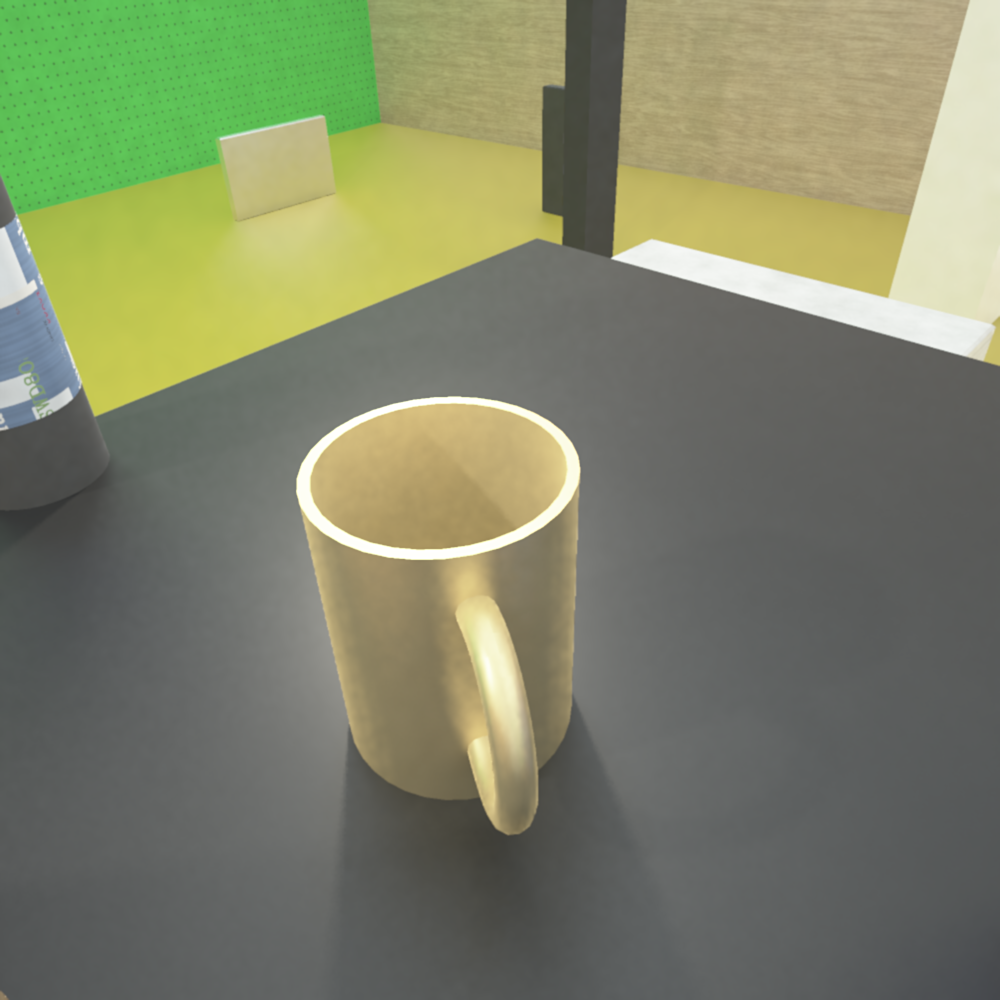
Q1. Is the mug located at [428, 596] farther from the camera than point [589, 584]?
a) No b) Yes
A1. a) No

Q2. Compare point [481, 512] with point [297, 464]: which one is closer to the camera?
a) point [297, 464] b) point [481, 512]
A2. b) point [481, 512]

Q3. Estimate how far from the lens point [306, 472] is.
a) 30.7 centimetres b) 45.8 centimetres c) 20.5 centimetres d) 68.3 centimetres
A3. c) 20.5 centimetres

Q4. does point [543, 747] exceed 10 centimetres in distance from the camera
a) Yes b) No
A4. a) Yes

Q5. Checking: how far is point [36, 961] from my camera right now?
a) 10.3 centimetres b) 20.0 centimetres c) 38.7 centimetres
A5. b) 20.0 centimetres

